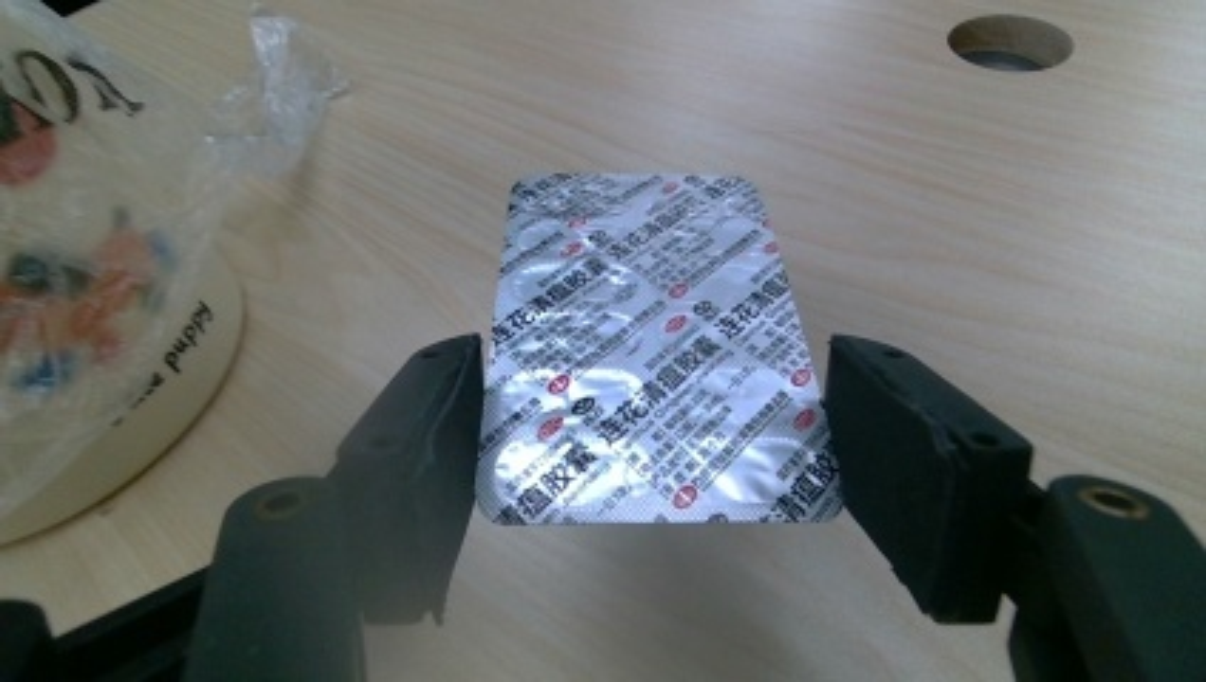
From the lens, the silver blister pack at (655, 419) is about 87 mm away.
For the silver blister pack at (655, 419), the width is 49 mm.
